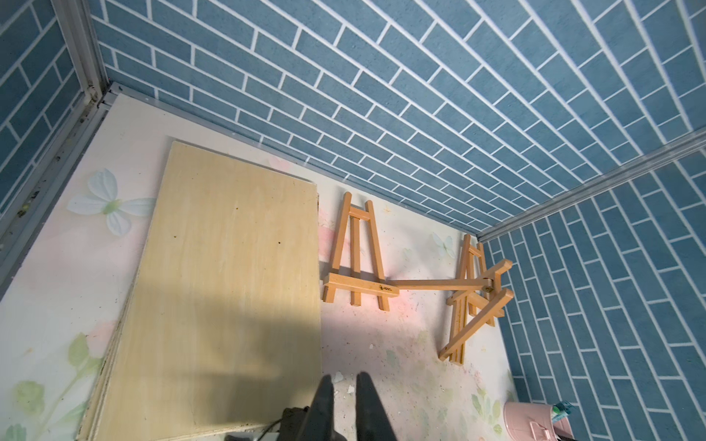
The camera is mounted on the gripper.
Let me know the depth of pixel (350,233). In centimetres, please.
Close to 64.6 centimetres.
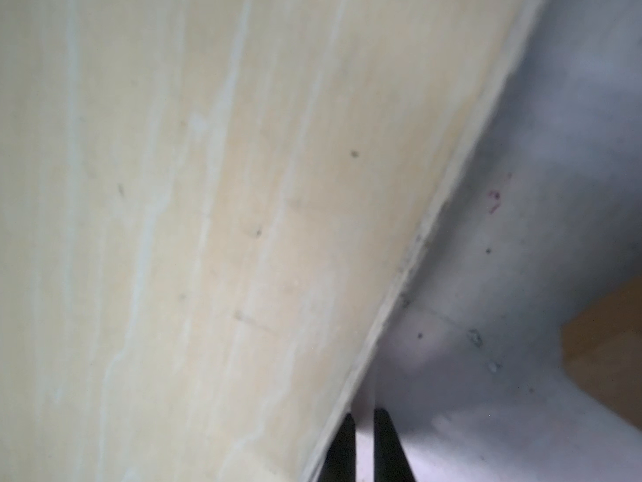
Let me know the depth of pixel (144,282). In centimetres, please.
Close to 8.6 centimetres.
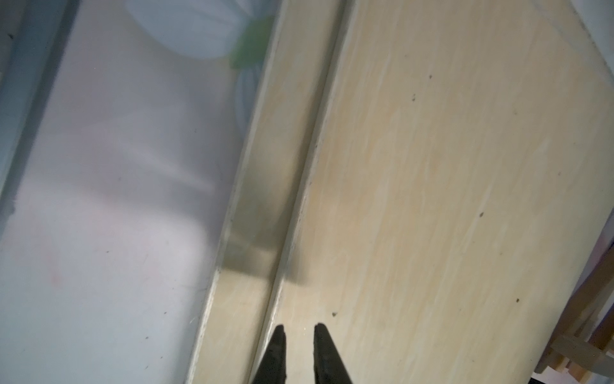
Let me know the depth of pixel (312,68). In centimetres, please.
Close to 10.5 centimetres.
